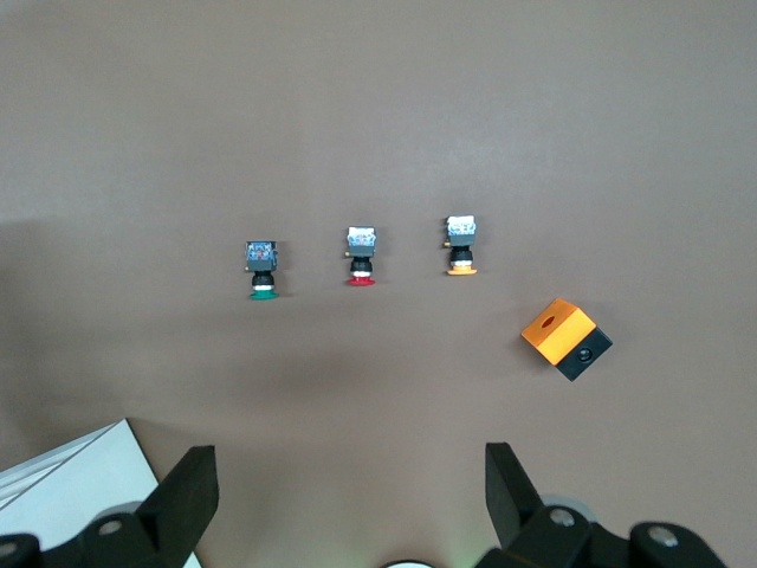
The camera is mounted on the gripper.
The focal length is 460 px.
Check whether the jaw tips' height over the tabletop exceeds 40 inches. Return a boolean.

False

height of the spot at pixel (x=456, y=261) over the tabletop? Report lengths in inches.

1.0 inches

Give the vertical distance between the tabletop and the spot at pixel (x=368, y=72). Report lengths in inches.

0.0 inches

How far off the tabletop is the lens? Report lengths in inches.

24.8 inches

